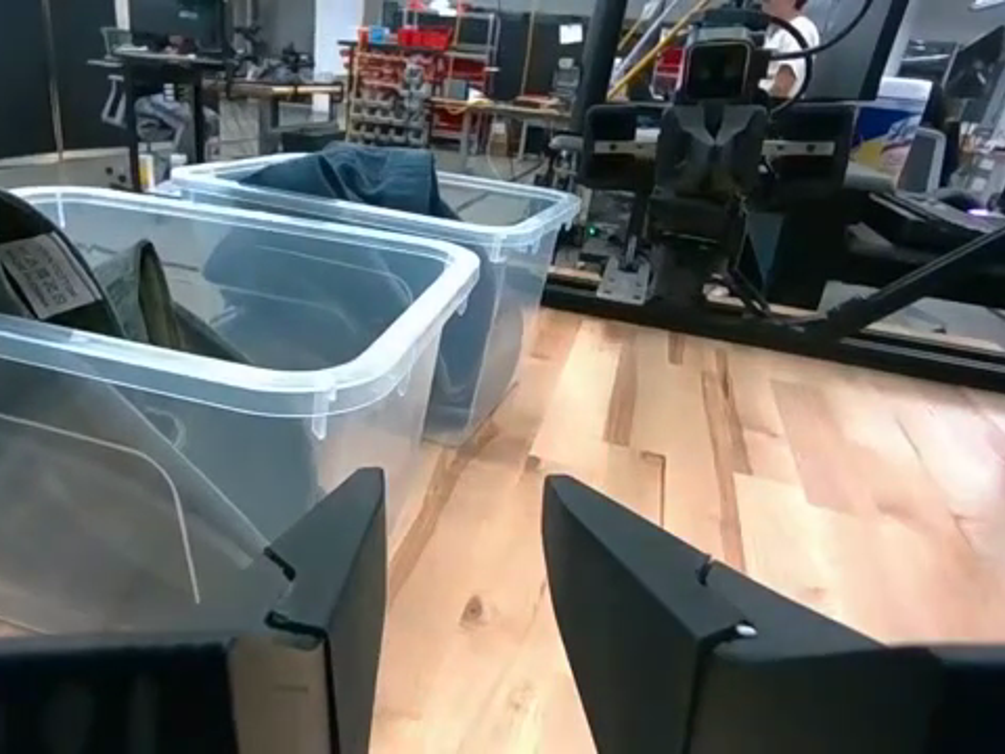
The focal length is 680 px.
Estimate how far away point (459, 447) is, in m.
0.365
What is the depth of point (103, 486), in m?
0.242
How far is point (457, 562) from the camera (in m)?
0.290
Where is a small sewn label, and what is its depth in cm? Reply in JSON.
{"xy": [40, 264], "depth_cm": 23.5}
